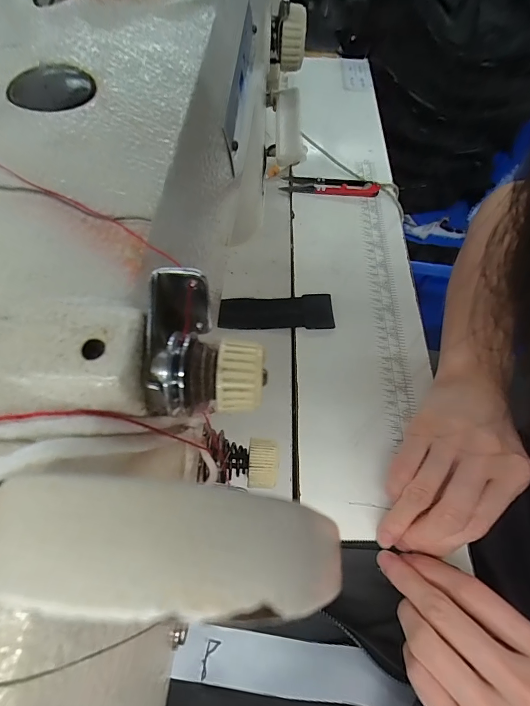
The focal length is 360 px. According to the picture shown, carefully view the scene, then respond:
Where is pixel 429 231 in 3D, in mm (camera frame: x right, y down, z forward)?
(318, -236, 705)

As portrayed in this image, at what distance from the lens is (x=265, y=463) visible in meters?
0.14

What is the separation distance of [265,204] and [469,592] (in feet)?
1.17

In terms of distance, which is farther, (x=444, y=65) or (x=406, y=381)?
(x=444, y=65)

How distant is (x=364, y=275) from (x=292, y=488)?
0.20 meters

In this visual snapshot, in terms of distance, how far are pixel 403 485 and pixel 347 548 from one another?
5.8 centimetres

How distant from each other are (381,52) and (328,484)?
662mm

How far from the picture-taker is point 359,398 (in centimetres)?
29.1

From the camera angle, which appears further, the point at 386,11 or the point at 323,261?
the point at 386,11

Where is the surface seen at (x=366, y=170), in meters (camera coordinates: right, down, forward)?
(0.119, -0.214, 0.426)

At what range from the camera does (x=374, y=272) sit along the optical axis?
1.139 feet

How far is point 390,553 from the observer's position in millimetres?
234

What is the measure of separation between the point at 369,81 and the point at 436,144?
0.614 ft

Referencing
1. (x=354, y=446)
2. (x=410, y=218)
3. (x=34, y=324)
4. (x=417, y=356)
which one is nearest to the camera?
(x=34, y=324)

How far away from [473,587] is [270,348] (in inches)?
7.94

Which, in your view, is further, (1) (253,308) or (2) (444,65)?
(2) (444,65)

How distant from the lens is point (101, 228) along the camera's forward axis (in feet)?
0.25

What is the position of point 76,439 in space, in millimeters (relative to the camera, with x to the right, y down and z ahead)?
(-30, 14, 57)

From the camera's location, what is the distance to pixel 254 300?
0.33 m

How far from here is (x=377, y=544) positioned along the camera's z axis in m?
0.24

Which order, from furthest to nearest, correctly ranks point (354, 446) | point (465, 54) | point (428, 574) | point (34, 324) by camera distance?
point (465, 54), point (354, 446), point (428, 574), point (34, 324)

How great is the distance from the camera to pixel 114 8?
112mm

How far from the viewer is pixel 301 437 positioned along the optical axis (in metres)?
0.28
